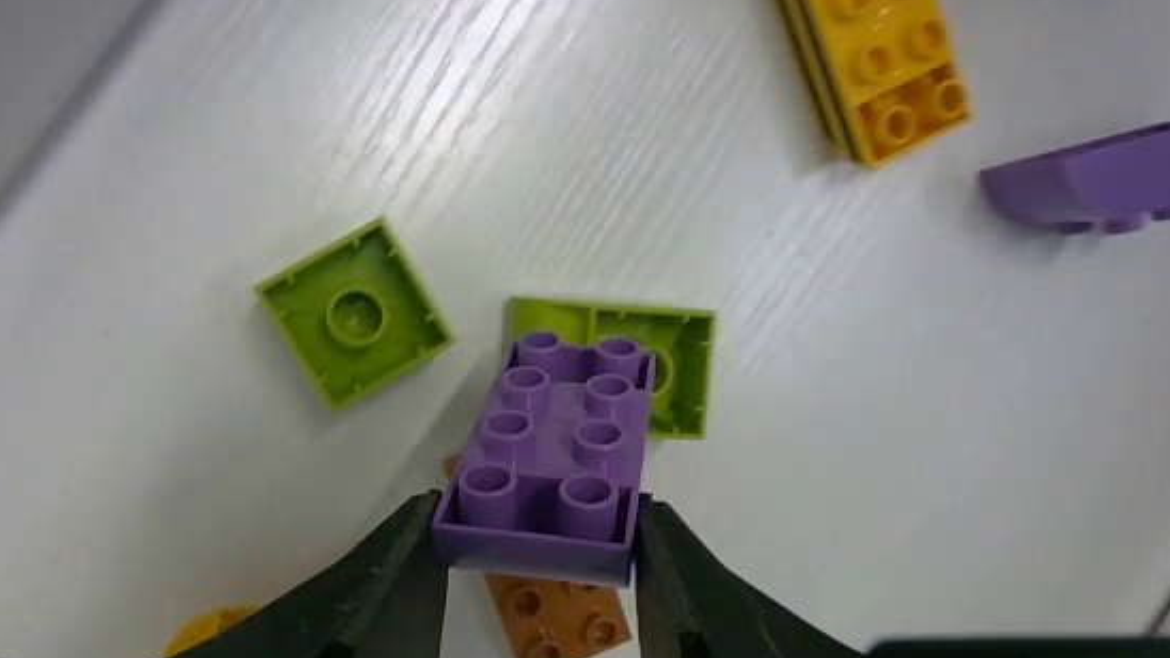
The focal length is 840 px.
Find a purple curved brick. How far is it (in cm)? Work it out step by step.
Position in the image: (1121, 180)
Edges: (1114, 137), (1137, 228)
Apparent size = sqrt((1137 - 1114)^2 + (228 - 137)^2) = 94 px
Physical size: about 2.5 cm
Distance from the camera = focal length * physical size / apparent size = 840 * 2.5 / 94 = 22.3 cm
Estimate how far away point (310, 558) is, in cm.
21.1
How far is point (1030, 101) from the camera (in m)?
0.236
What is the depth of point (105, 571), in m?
0.200
